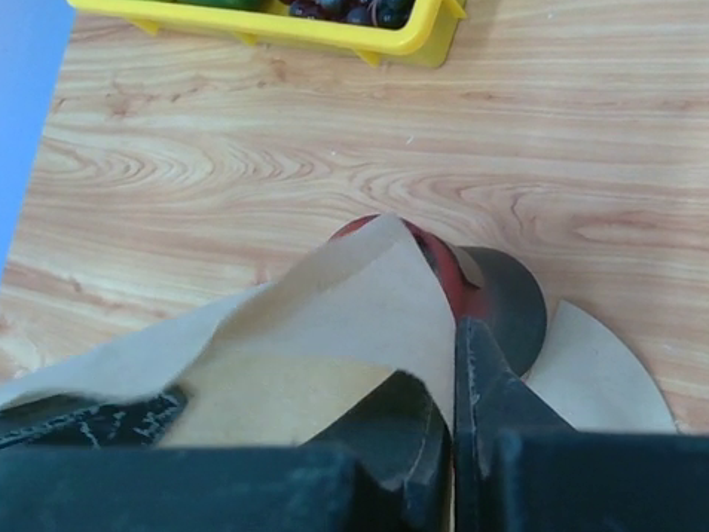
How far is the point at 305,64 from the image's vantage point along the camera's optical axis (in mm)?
516

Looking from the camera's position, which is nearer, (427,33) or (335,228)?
(427,33)

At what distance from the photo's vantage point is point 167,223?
567mm

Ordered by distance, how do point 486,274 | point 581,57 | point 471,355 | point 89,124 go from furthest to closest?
point 89,124, point 581,57, point 486,274, point 471,355

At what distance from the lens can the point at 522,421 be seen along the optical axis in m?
0.082

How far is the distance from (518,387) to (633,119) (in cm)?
32.2

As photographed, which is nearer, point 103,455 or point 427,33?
point 103,455

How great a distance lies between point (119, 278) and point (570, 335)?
396mm

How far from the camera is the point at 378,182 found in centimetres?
45.8

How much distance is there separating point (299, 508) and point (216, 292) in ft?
1.641

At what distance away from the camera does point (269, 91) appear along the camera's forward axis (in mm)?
532

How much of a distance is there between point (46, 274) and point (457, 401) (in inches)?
24.52

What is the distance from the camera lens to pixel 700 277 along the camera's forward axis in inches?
12.95

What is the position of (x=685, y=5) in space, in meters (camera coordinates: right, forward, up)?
(0.202, 0.359, 0.160)

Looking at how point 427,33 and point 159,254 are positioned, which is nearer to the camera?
point 427,33

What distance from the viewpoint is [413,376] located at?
10.3 centimetres

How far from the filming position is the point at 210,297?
0.525m

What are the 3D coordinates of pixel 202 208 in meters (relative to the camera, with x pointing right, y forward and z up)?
(-0.121, 0.547, 0.047)

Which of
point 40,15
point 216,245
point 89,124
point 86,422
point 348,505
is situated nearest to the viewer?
point 348,505

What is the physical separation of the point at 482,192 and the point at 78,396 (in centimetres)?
30.3

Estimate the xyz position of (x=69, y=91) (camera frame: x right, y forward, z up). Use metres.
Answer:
(-0.278, 0.678, 0.173)

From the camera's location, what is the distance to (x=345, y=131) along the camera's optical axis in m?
0.483

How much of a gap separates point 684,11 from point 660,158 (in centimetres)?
9.4
